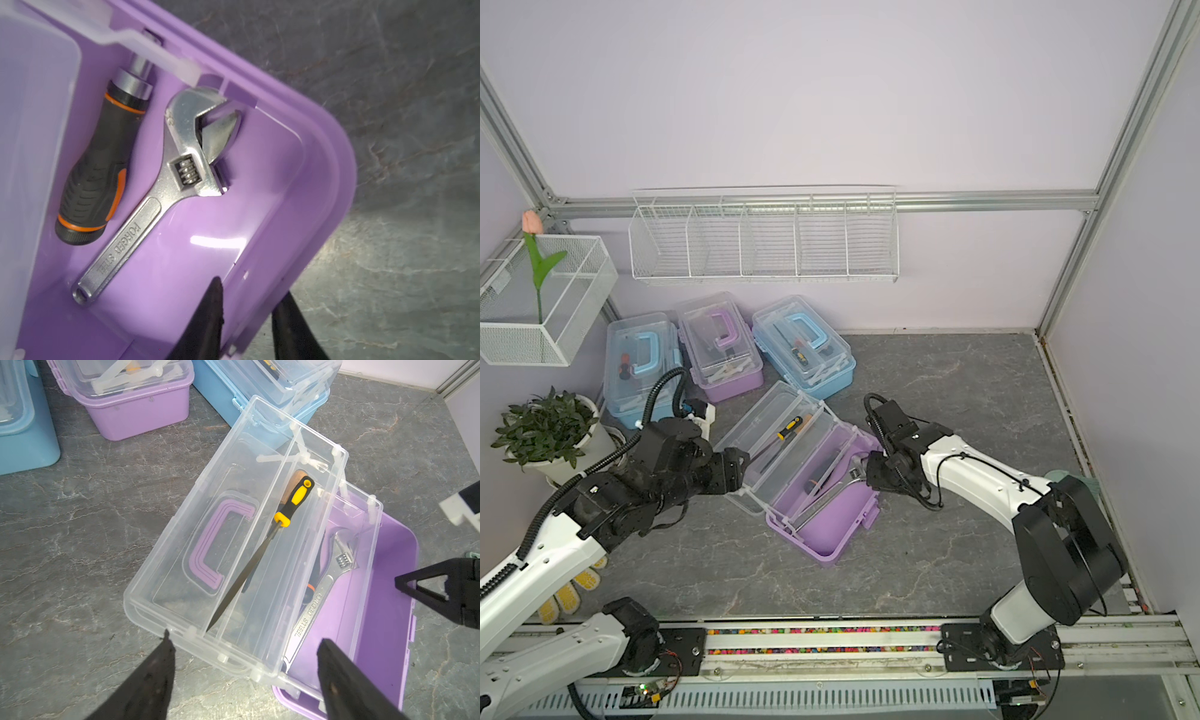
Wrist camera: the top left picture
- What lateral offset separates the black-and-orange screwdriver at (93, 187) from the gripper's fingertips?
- Left 9.4 cm.
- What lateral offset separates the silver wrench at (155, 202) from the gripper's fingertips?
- Left 6.4 cm.
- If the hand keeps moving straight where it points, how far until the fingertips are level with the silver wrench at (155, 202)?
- 5.7 cm.
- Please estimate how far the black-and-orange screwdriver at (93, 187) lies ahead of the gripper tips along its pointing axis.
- 4.5 cm.
